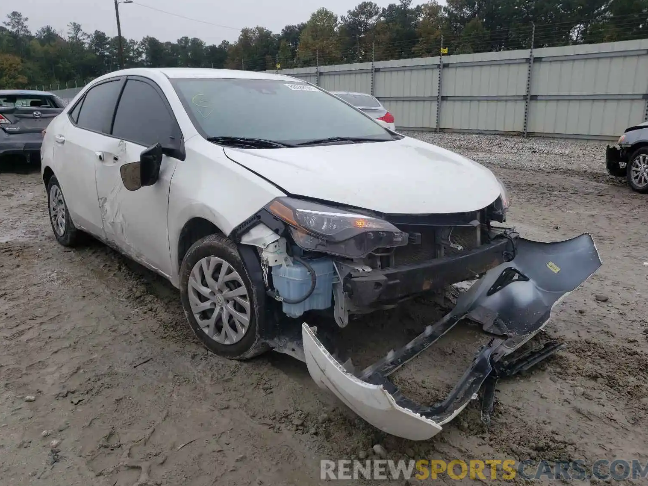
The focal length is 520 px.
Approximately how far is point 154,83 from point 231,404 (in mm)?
2285

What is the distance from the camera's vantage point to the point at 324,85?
21.8 m

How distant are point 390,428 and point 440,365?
35.0 inches

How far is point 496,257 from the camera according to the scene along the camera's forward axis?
3074 millimetres

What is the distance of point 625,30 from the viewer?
59.8 ft

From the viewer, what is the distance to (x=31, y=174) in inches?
406

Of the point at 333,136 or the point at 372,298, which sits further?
the point at 333,136

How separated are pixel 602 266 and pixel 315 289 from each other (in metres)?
3.40

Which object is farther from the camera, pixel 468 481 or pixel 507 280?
pixel 507 280

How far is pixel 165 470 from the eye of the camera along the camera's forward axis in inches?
90.4

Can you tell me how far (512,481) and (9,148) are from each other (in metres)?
10.4

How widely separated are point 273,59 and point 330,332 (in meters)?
32.5

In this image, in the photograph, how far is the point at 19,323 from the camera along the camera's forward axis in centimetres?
369

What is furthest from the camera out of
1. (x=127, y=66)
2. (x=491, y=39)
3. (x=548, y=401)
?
(x=127, y=66)

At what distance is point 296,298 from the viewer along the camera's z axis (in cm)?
257

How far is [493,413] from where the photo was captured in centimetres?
266

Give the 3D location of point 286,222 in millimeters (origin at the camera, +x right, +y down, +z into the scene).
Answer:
(-182, -99, 2512)

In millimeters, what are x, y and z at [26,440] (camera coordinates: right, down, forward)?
(-1410, 937, 2484)

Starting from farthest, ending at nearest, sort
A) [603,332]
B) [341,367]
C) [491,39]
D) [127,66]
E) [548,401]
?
[127,66], [491,39], [603,332], [548,401], [341,367]

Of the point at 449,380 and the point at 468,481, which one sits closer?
the point at 468,481

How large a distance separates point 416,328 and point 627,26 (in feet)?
63.0

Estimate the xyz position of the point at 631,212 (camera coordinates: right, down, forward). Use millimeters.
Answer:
(4088, -408, 6863)

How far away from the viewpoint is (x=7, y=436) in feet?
8.24
